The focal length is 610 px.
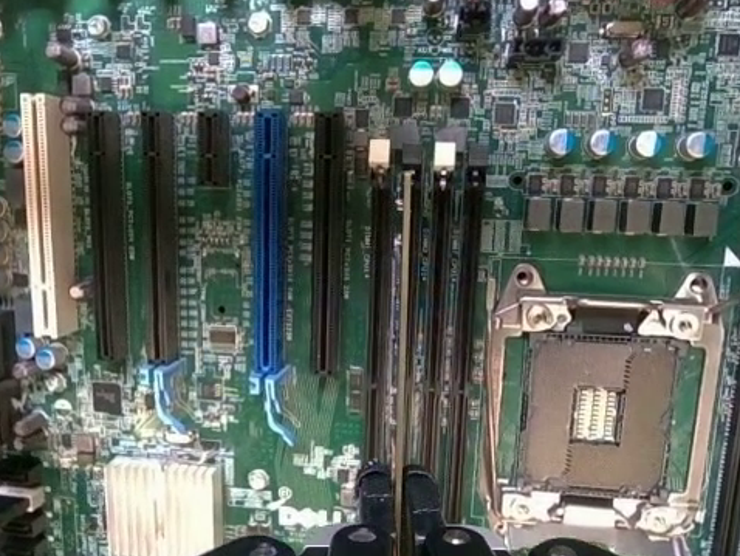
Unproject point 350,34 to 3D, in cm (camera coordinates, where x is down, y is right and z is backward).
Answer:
(-8.1, -0.7, -20.7)

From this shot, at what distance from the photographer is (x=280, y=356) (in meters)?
0.22

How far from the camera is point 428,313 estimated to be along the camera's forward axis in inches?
8.39

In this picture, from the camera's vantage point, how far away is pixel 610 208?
7.91 inches

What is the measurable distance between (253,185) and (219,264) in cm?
3.1

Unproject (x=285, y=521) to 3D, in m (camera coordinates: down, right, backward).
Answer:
(0.094, -0.033, -0.231)

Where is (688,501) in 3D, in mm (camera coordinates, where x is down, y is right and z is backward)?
(78, 111, -214)

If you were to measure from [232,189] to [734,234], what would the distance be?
169mm

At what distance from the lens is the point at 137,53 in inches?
8.41

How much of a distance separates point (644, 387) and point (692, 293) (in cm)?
3.5

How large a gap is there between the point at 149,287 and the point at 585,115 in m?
0.16

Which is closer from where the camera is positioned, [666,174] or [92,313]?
[666,174]

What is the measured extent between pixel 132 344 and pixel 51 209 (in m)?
0.06

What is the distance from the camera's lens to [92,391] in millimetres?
232

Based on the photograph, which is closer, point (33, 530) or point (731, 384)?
point (731, 384)

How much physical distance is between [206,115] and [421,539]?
156 millimetres

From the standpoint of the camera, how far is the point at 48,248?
0.21 meters

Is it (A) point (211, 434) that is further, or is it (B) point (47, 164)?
(A) point (211, 434)

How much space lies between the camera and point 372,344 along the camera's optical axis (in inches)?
8.53

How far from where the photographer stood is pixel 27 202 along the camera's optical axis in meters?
0.21

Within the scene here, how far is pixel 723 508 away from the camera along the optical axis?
0.691 ft
